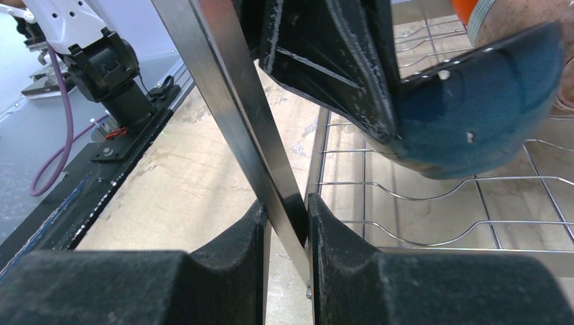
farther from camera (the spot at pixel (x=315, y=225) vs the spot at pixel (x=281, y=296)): the spot at pixel (x=315, y=225)
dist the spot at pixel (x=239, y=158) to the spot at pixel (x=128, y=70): 17.3 inches
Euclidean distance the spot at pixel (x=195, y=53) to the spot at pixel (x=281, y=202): 2.3 inches
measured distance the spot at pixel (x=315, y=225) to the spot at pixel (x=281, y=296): 1.2 inches
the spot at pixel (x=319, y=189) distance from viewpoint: 12.1 inches
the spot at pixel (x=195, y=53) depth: 2.7 inches
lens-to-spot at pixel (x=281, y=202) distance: 4.2 inches
